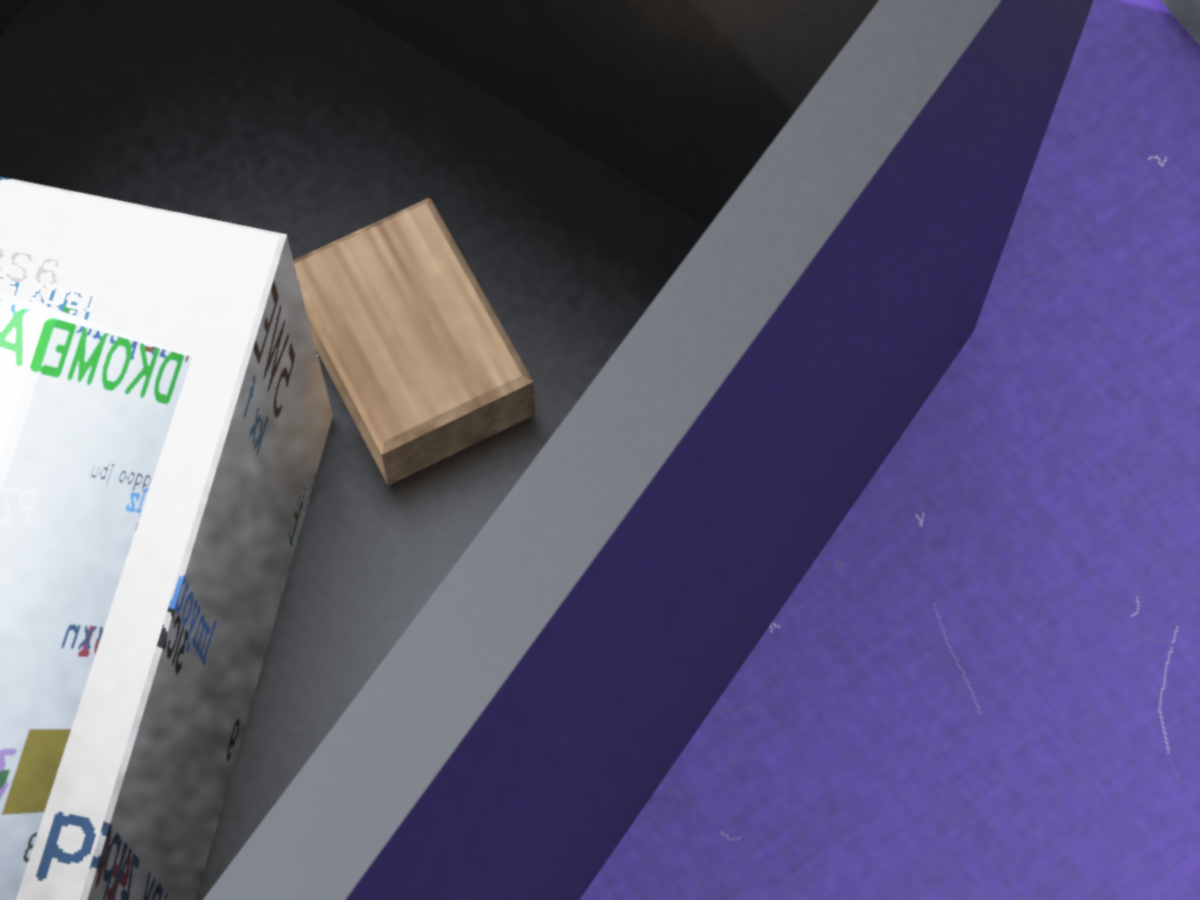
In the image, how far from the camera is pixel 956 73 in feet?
0.913

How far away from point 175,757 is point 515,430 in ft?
0.326

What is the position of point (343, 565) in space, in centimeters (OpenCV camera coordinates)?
(-4.6, 2.1, 42.7)

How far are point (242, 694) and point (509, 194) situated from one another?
11.0 cm

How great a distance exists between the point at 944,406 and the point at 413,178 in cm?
10.9

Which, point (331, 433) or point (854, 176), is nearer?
point (854, 176)

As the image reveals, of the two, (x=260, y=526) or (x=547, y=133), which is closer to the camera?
(x=260, y=526)

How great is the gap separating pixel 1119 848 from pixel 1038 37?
0.159 m

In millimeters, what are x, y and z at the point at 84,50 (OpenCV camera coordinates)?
(-100, -78, 466)

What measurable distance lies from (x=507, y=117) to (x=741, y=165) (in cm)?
5.9

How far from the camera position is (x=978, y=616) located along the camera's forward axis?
1.403 ft

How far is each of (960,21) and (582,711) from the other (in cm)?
9.6

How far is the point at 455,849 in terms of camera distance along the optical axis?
277 mm

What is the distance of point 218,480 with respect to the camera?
0.358 meters

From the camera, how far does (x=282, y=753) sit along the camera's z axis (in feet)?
1.361

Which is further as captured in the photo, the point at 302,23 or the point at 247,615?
the point at 302,23

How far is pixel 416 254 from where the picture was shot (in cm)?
43.0

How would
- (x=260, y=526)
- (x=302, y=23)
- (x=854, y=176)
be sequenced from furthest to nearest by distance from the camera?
(x=302, y=23) → (x=260, y=526) → (x=854, y=176)

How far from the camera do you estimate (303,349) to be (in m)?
0.400

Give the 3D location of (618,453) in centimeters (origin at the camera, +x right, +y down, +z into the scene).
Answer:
(0.2, 0.0, 25.6)

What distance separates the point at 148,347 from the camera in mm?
264

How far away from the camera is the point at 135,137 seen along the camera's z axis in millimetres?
459

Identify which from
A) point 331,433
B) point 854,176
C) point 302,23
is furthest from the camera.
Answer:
point 302,23
